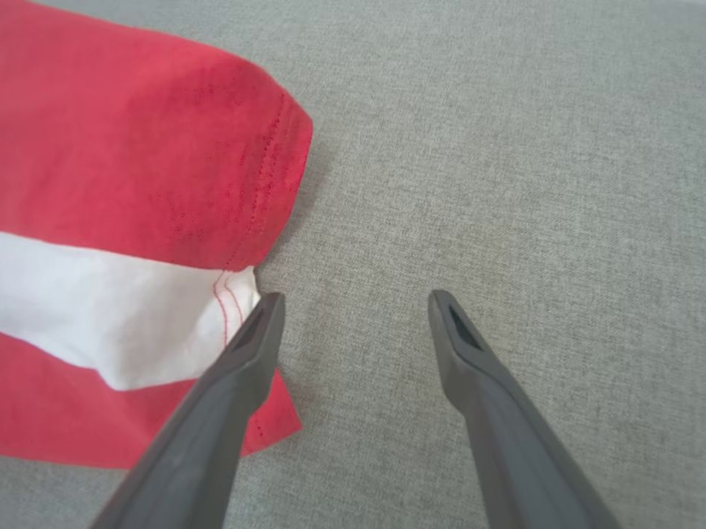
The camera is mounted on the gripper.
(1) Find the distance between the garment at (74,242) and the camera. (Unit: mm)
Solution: About 109 mm
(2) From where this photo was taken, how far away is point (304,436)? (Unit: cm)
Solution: About 12.5 cm
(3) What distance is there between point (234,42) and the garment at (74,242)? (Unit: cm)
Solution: About 18.0 cm
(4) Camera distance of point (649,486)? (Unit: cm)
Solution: About 10.3 cm
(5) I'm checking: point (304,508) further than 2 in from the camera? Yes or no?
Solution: Yes
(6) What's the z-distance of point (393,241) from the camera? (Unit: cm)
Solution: About 15.1 cm
